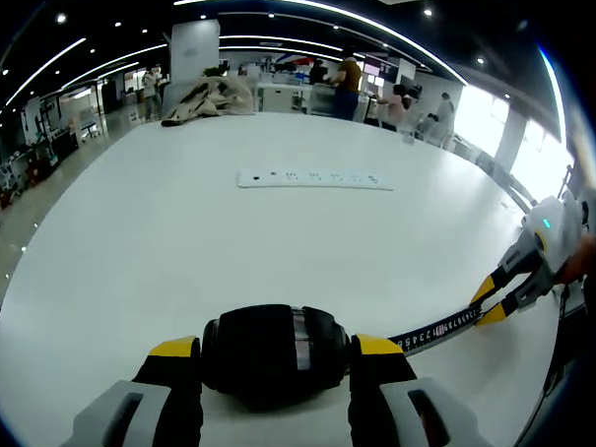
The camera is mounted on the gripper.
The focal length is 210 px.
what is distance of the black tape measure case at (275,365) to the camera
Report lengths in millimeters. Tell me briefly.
From the lens, the black tape measure case at (275,365) is about 69 mm away.
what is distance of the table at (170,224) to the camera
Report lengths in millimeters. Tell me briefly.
From the lens, the table at (170,224) is about 231 mm away.
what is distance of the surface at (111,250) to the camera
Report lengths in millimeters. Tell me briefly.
From the lens, the surface at (111,250) is about 181 mm away.
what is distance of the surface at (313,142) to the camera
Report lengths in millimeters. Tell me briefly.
From the lens, the surface at (313,142) is about 530 mm away.
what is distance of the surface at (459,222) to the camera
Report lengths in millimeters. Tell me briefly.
From the lens, the surface at (459,222) is about 364 mm away.
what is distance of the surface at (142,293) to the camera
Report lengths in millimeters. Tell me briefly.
From the lens, the surface at (142,293) is about 155 mm away.
